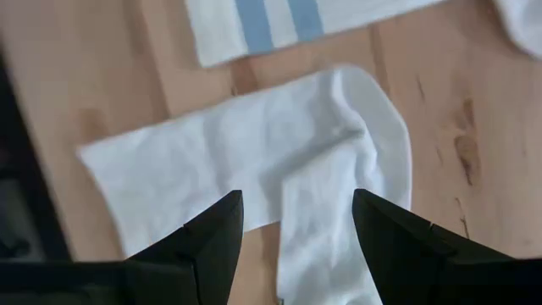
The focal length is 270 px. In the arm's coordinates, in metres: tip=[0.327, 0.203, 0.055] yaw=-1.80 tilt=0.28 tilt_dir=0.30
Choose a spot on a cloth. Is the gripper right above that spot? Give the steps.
Cloth: at (303, 141)
Going straight down, the gripper lands at: (306, 172)
Gap right in the picture: about -0.003 m
Gap up in the picture: about 0.020 m
Picture right, in the arm's axes = (cos(yaw), sin(yaw)) = (cos(-1.80), sin(-1.80)) = (-0.227, -0.974)
Picture up, in the arm's axes = (-sin(yaw), cos(yaw)) = (0.974, -0.227)
Move = gap right * picture right + gap up * picture up = -0.003 * (-0.227, -0.974) + 0.020 * (0.974, -0.227) = (0.020, -0.002) m
Target = tip + move = (0.327, 0.203) + (0.020, -0.002) = (0.347, 0.201) m
Length of the move = sqrt(0.020^2 + (-0.002)^2) = 0.02010 m
Lined up (within 0.02 m)? 0.02010 >= 0.02, so no
